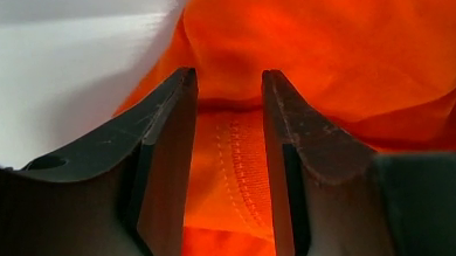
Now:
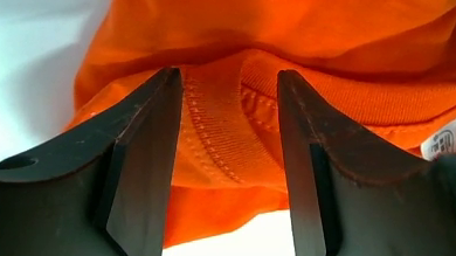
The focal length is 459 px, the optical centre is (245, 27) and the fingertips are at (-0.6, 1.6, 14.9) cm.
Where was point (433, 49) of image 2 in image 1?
[435, 123]
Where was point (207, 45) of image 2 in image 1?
[245, 100]
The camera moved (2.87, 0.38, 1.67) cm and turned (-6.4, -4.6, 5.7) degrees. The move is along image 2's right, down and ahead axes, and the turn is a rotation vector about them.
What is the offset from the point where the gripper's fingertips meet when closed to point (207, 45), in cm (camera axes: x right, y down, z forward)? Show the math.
Same point in image 1: (245, 100)
Lens distortion: small
Without the rotation = (245, 100) rotated by (6.4, 4.6, -5.7) degrees = (286, 46)
Shift in x = 286 − 207 = 79 px
Pixels from centre = 286 − 245 = 41 px
Depth = (focal length × move right − pixels from centre × move ahead) ÷ shift = (459 × 2.87 − 41 × 1.67) ÷ 79 = (1317.33 − 68.47) ÷ 79 = 1248.86 ÷ 79 = 15.8 cm
Right of the camera = (x − centre x) × depth ÷ focal length = (207 − 245) × 15.8 ÷ 459 = -1.3 cm
Down from the camera = (y − centre y) × depth ÷ focal length = (45 − 27) × 15.8 ÷ 459 = 0.6 cm
From the fingertips = (right, down, depth) − fingertips = (-1.3, 0.6, 15.8) − (-0.6, 1.6, 14.9) = (-0.7, -1.0, 0.9) cm
If I closed now, would that point be between the fingertips? maybe
